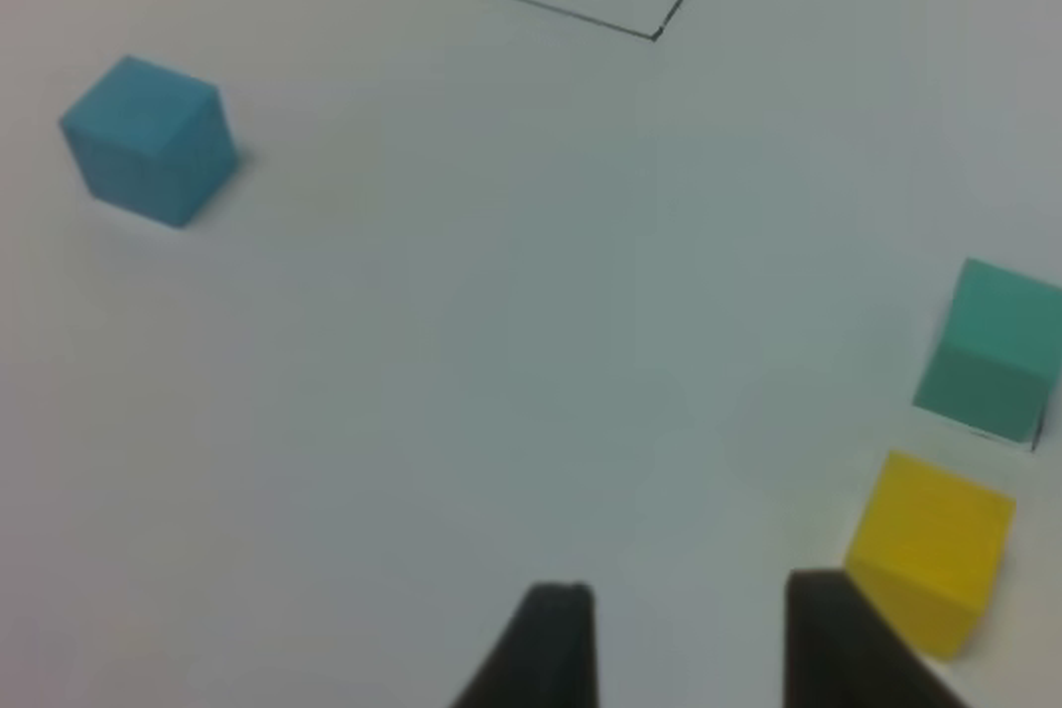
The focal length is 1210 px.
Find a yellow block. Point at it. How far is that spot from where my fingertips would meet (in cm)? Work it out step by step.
Where the fingertips would meet: at (664, 633), depth ~ 12.0 cm
Yellow block: at (931, 550), depth ~ 36.0 cm
Ahead = object depth - fingertip depth = 36.0 - 12.0 = 24.0 cm
Right of the fingertips ~ 8.4 cm
Down from the fingertips ~ 3.5 cm
Straight-line distance = sqrt(ahead**2 + right**2 + down**2) = sqrt(24.0**2 + 8.4**2 + 3.5**2) = 25.7 cm
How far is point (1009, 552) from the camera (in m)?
0.403
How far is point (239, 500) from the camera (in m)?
0.392
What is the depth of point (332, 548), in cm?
38.4
